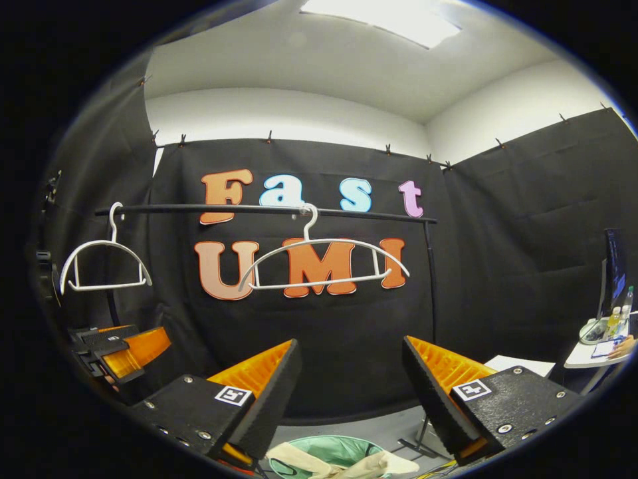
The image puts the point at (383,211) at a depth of 119 cm.
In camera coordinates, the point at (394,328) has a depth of 104 cm.
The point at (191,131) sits 137 cm from the camera.
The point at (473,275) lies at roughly 117 cm from the camera.
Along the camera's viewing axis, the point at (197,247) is 92 cm out.
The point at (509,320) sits 84 cm from the camera.
